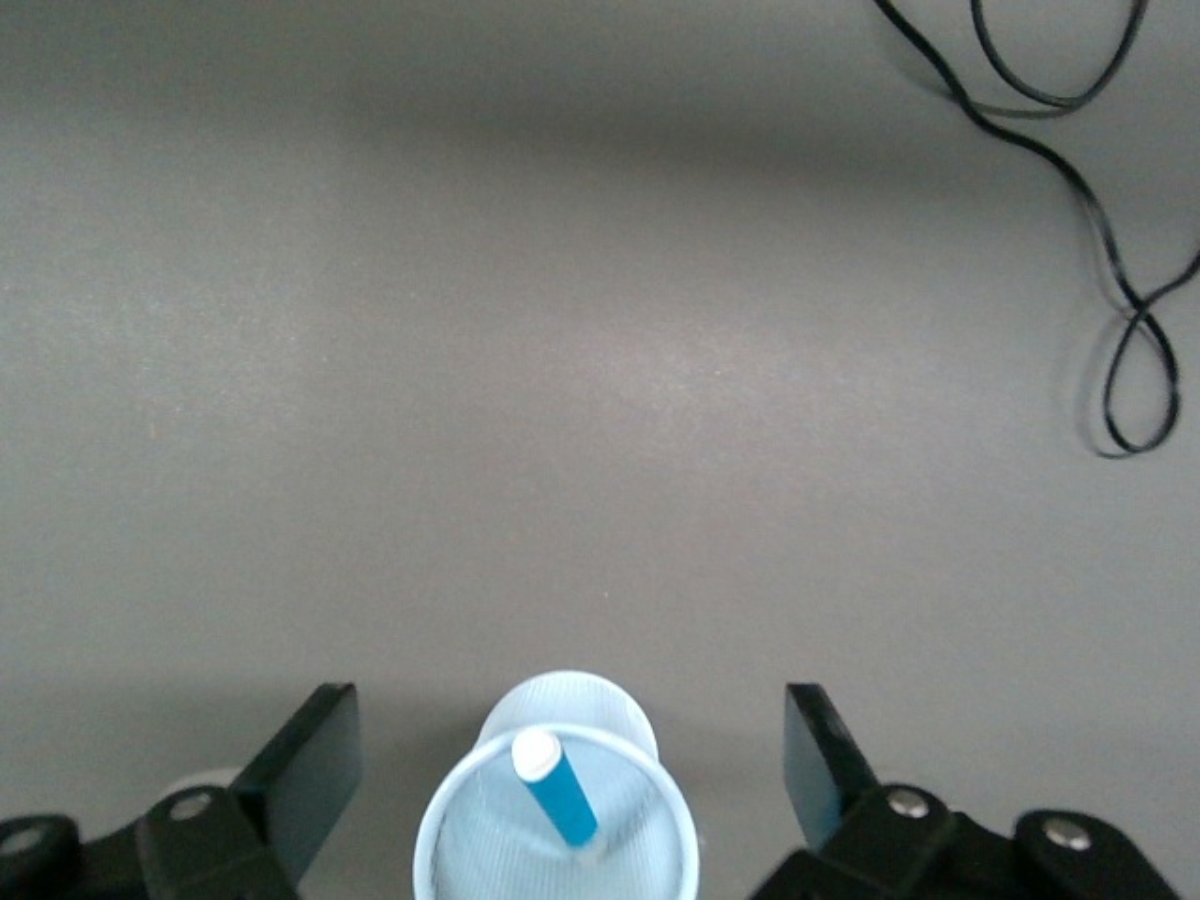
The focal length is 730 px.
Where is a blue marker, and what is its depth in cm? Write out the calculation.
Pixel: (539, 760)
Endpoints: (536, 797), (576, 777)
Size in pixels = √((576 - 536)² + (797 - 777)²) = 45 px
Real size ≈ 1.3 cm
Depth = focal length × real size / size in pixels = 730 × 1.3 / 45 = 21.1 cm
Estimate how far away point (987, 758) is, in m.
0.34
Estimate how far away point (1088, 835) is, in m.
0.09
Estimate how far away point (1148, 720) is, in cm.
34.2
